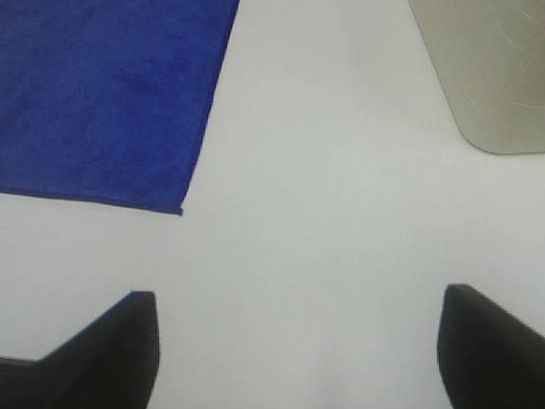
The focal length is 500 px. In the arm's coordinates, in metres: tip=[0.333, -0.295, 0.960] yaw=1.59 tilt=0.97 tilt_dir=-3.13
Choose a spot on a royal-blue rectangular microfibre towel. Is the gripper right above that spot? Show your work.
Royal-blue rectangular microfibre towel: pixel (98, 63)
Where the gripper would land: below the picture
Offset right in the picture: about -0.169 m
Offset up in the picture: about 0.317 m
Picture right, in the arm's axes = (cos(yaw), sin(yaw)) = (cos(1.59), sin(1.59)) = (-0.019, 1.000)
Picture up, in the arm's axes = (-sin(yaw), cos(yaw)) = (-1.000, -0.019)
Move = offset right * picture right + offset up * picture up = -0.169 * (-0.019, 1.000) + 0.317 * (-1.000, -0.019) = (-0.314, -0.175) m
Goal = tip + move = (0.333, -0.295) + (-0.314, -0.175) = (0.019, -0.470) m
Distance to move = sqrt((-0.314)^2 + (-0.175)^2) = 0.359 m
Lined up (within 0.02 m)? 0.359 >= 0.02, so no
